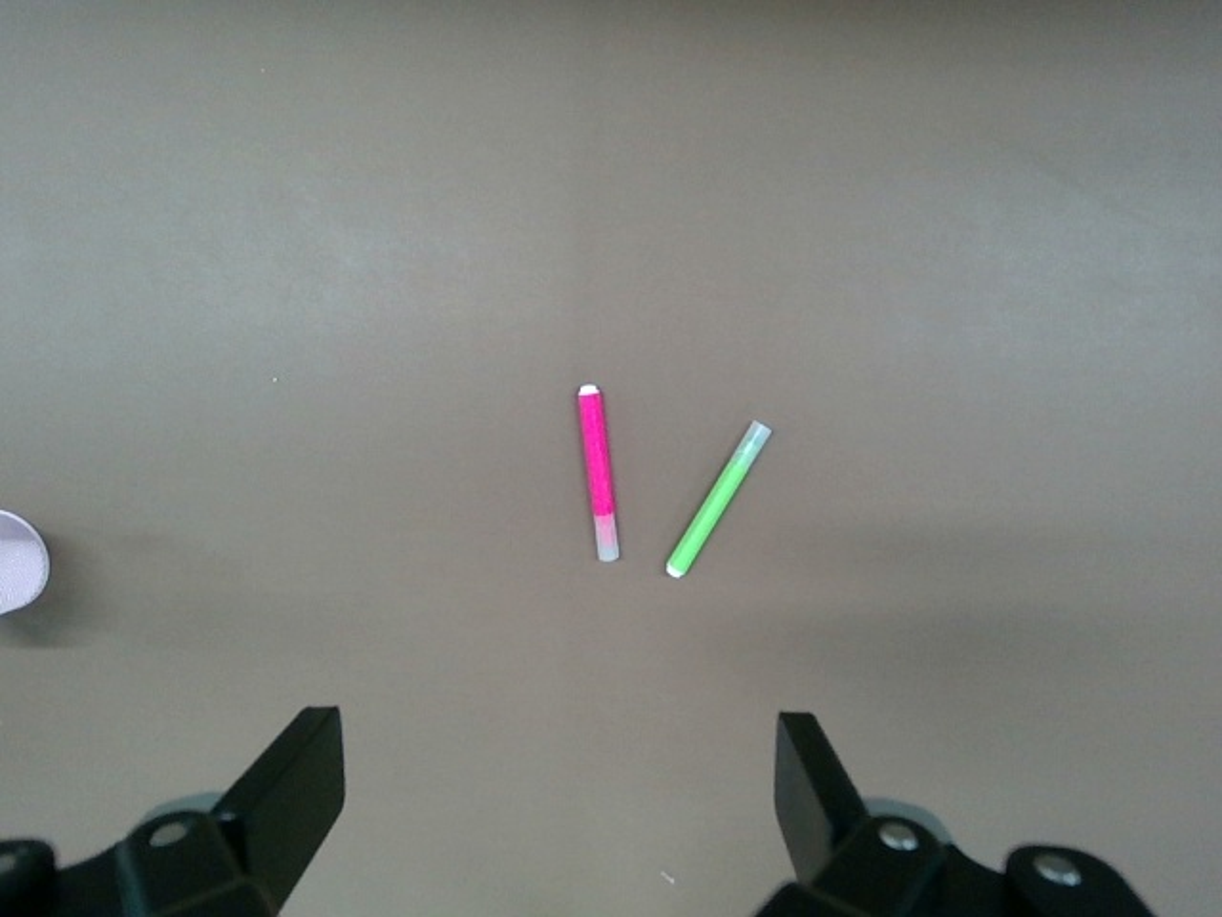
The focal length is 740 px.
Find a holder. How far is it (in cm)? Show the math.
Location: (16, 566)
Endpoints: (25, 520), (25, 606)
Apparent size = 606 − 520 = 86 px
True size ≈ 6.6 cm
Depth = focal length × true size / apparent size = 740 × 6.6 / 86 = 56.8 cm
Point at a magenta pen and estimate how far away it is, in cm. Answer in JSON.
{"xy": [602, 476], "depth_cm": 55.0}
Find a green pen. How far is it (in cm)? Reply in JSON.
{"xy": [716, 501], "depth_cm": 55.5}
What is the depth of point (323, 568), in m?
0.575
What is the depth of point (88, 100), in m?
0.532
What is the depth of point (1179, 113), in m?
0.521
